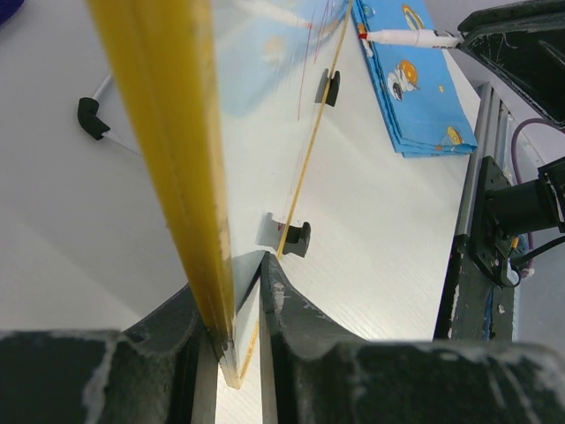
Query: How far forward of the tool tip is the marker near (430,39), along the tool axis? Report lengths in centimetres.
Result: Counting only the direction the gripper points, the marker near (430,39) is ahead of the jaw tips by 14.0 cm.
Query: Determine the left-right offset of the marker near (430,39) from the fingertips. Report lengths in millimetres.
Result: For the fingers to line up with the marker near (430,39), the hand should shift 114 mm right.
